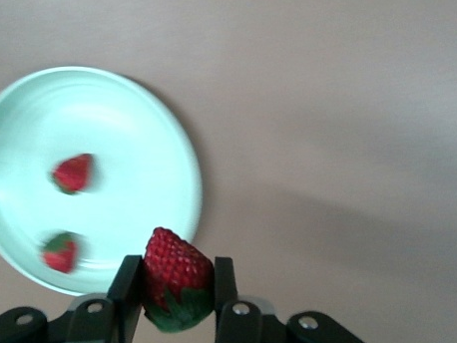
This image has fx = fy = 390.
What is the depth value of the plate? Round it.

33 cm

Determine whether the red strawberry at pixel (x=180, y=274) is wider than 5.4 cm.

No

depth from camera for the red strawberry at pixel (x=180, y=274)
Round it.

14 cm

